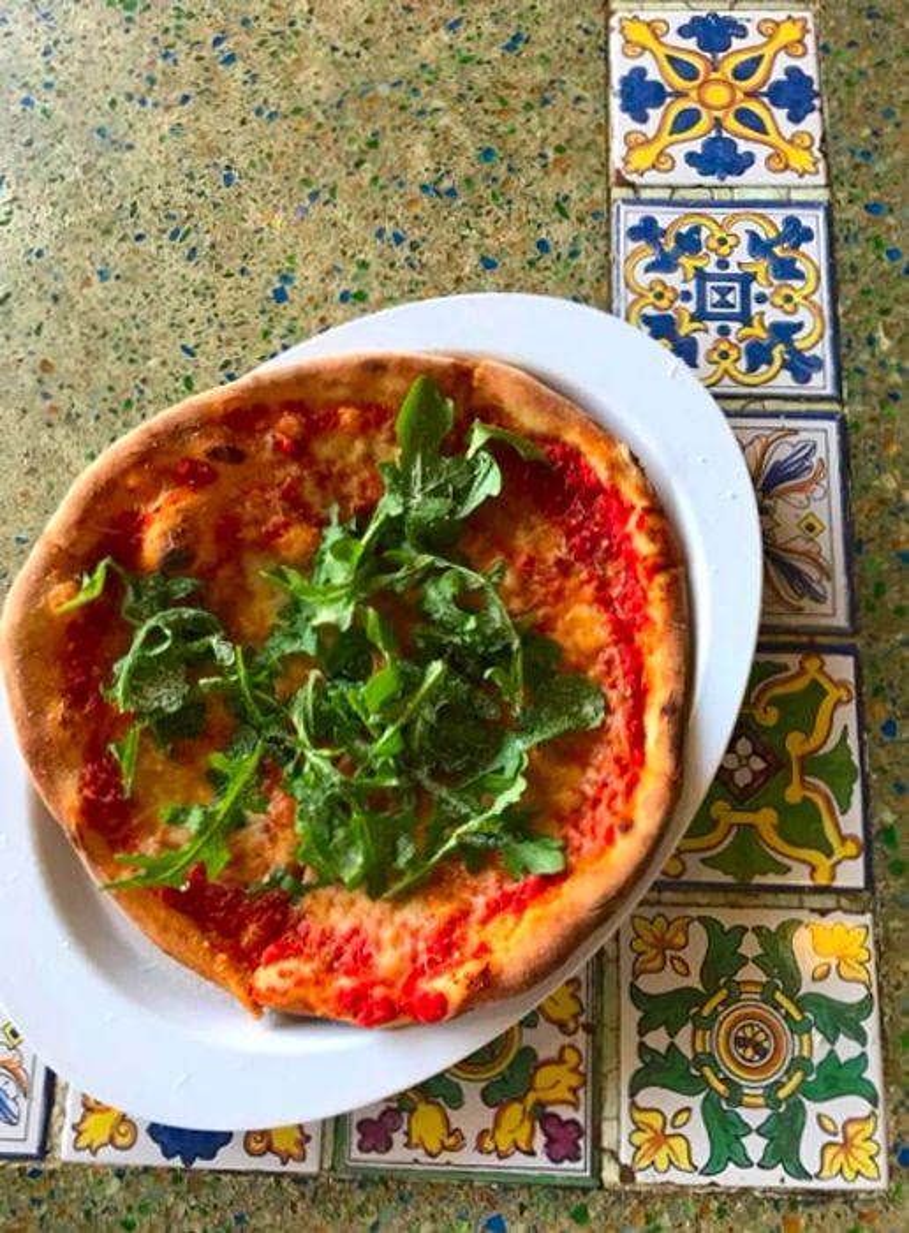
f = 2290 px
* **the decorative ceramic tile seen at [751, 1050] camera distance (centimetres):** 91.5
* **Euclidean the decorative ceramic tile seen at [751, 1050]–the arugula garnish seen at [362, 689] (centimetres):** 21.3
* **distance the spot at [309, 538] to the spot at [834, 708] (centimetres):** 22.8
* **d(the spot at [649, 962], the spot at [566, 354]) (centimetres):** 24.9
